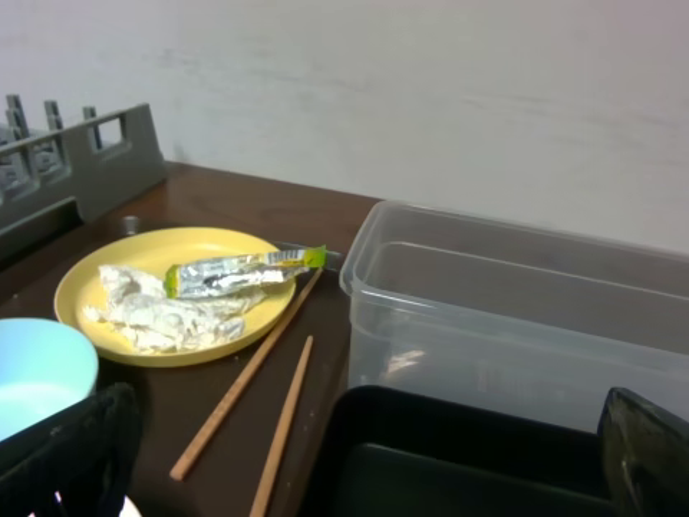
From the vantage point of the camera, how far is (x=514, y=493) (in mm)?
265

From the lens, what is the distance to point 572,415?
281mm

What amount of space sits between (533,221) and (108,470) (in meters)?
0.580

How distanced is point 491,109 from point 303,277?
30.0 centimetres

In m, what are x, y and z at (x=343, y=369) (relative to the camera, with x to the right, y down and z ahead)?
(0.000, 0.081, 0.340)

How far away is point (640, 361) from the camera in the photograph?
243mm

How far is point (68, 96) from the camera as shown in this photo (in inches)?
26.68

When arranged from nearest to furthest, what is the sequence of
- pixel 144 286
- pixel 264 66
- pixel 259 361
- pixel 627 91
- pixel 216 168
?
pixel 259 361 < pixel 144 286 < pixel 627 91 < pixel 264 66 < pixel 216 168

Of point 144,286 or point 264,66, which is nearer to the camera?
point 144,286

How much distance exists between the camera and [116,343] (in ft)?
1.133

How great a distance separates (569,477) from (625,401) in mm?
221

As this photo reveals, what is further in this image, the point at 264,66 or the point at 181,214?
the point at 264,66

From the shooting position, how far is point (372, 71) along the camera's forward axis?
0.552 metres

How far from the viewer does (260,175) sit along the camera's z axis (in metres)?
0.656

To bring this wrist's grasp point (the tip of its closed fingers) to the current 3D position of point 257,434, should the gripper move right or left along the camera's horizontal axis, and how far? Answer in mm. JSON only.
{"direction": "left", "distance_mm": 56}

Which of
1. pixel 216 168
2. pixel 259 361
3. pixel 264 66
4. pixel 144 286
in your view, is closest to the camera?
pixel 259 361

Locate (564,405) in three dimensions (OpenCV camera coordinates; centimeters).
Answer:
(13.4, 9.0, 27.7)

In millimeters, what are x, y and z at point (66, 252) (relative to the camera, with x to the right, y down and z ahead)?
(-264, -6, 453)

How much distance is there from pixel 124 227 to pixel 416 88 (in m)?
0.364

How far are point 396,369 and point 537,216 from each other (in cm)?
38.0

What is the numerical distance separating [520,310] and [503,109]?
265mm

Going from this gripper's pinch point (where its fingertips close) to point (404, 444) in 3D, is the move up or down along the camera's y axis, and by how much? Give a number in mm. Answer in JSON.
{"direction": "down", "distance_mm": 80}

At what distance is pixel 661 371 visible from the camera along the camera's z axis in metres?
0.244

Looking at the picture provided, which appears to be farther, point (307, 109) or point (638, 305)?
point (307, 109)

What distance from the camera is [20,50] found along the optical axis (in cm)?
66.4

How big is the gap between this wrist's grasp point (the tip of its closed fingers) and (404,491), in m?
0.198

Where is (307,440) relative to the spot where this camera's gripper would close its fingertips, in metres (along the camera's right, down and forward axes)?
(-0.026, 0.076, 0.190)
